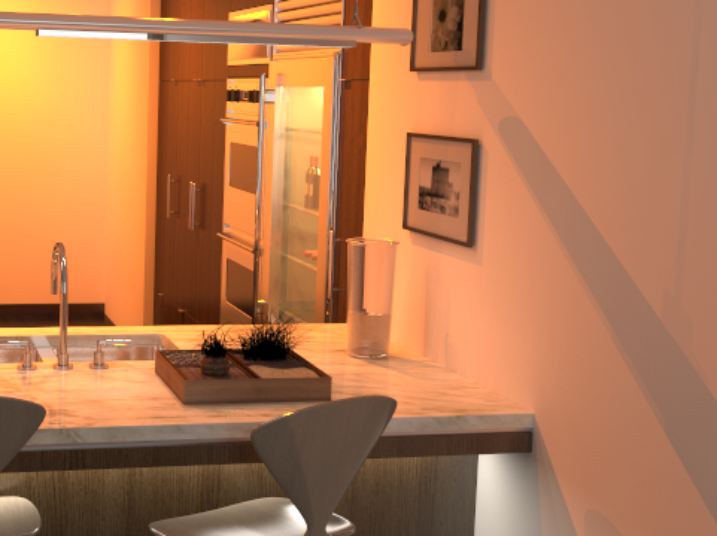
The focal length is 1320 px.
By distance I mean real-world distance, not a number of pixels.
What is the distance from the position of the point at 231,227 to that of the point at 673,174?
3.85m

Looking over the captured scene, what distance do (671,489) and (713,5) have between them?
0.98 m

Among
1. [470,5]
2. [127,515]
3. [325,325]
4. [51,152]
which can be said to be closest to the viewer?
[127,515]

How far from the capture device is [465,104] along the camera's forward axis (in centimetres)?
376

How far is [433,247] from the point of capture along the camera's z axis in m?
3.99

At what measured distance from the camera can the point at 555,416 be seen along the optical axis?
10.8 feet

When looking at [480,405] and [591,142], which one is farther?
[480,405]

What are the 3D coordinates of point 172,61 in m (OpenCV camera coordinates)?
(-1.10, -1.22, 7.75)

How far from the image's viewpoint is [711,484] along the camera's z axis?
269 centimetres

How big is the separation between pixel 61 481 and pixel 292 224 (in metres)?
2.32

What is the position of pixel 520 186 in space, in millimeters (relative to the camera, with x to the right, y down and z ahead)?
(412, -209, 3448)

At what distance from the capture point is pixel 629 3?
2.96 metres

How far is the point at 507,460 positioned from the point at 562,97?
965 millimetres

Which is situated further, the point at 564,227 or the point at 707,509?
the point at 564,227

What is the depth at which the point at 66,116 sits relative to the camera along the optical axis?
31.4 ft

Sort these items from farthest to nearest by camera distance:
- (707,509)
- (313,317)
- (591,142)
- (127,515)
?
(313,317), (127,515), (591,142), (707,509)

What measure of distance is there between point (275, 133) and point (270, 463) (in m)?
3.00

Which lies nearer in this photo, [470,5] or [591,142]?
[591,142]

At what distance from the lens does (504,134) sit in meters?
3.53

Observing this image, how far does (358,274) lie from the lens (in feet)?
12.9

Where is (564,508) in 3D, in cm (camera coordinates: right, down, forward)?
(49, 58, 325)

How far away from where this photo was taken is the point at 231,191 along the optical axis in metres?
6.37

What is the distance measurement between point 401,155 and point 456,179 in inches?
18.4
